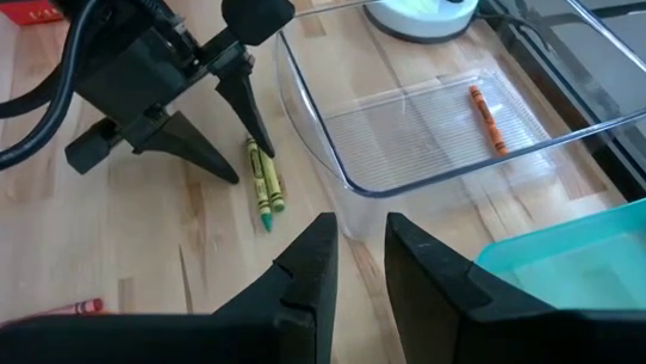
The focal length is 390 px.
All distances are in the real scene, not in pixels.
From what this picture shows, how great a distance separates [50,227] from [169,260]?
3.77 inches

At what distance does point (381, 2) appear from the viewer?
0.400m

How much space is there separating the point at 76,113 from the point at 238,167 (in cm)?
15.9

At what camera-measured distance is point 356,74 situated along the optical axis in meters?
0.382

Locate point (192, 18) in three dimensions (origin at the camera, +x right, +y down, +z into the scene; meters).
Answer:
(-0.141, -0.177, 0.415)

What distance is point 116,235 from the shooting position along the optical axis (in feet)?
0.951

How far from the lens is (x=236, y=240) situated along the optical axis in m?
0.291

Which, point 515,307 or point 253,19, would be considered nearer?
point 515,307

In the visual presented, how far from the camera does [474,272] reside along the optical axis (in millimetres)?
72

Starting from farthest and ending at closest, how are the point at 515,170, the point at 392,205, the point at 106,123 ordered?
the point at 515,170 → the point at 392,205 → the point at 106,123

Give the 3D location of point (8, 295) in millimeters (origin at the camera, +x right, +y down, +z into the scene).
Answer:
(-212, 76, 266)

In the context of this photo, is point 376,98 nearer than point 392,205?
No

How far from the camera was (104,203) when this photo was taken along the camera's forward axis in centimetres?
30.2

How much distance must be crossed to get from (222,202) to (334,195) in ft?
0.290

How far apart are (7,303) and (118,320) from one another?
0.306 meters

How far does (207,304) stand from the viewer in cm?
26.8

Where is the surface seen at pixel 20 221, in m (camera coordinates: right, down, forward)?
(-0.225, 0.029, 0.292)

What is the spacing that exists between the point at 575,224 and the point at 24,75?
0.479m

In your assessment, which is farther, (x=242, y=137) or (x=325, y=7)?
(x=325, y=7)

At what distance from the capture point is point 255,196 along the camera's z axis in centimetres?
31.0

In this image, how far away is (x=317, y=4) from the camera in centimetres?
43.6

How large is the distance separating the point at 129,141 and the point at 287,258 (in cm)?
23.0

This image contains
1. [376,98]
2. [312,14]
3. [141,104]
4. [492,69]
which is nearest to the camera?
[141,104]
